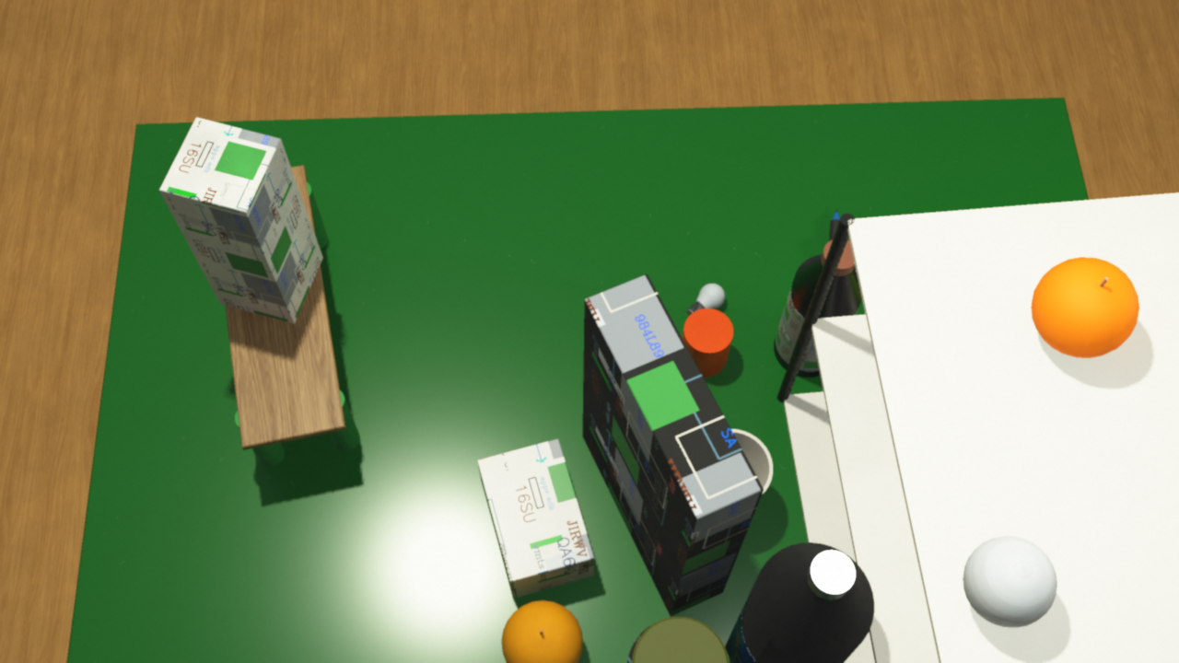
Checking: how far is the box at x=663, y=446 from my camera right now in cm? Round it. Digits only.
95
Quick one: depth of the bulb at x=708, y=298 in cm? Round it. Digits only.
130
What's the depth to the spot at x=618, y=559 in cm? Round it. Digits only.
121
How far is the spot at x=266, y=356 from me, looking through this camera in cm? Round it. Digits only.
119
Figure out whether the bottle at x=804, y=609 or the spot at x=647, y=554 is nearer the camera.
bottle at x=804, y=609
Depth reading at the spot at x=722, y=315 in cm? Round it. Digits only.
125
